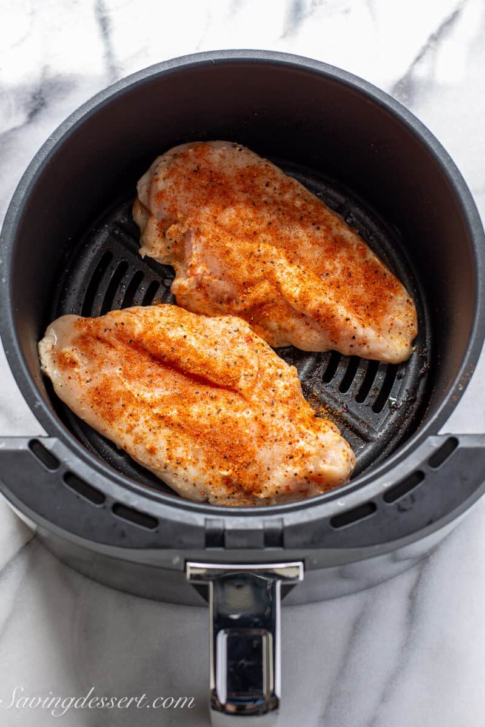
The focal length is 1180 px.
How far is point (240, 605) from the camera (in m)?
0.52
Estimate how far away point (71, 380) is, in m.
0.62
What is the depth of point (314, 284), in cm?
63.9
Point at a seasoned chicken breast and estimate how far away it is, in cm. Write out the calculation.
Location: (196, 403)
Endpoints: (47, 331), (348, 477)
Size in pixels = sqrt((348 - 47)**2 + (477 - 331)**2) = 335 px
Physical size ~ 17.5 cm
Depth = focal length * physical size / size in pixels = 1180 * 17.5 / 335 = 61.6 cm
